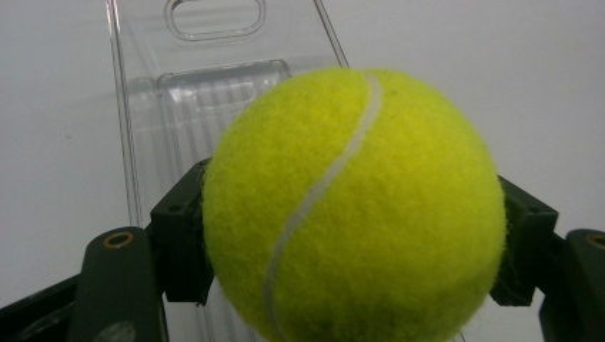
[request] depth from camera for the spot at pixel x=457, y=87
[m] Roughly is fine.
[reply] 0.25 m
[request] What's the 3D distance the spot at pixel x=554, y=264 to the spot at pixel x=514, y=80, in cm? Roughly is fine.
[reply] 25 cm
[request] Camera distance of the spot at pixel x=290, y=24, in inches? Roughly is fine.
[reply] 10 in
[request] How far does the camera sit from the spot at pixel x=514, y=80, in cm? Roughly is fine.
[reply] 26 cm
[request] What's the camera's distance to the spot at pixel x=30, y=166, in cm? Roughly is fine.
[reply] 19 cm
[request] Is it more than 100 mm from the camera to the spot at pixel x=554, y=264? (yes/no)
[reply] No
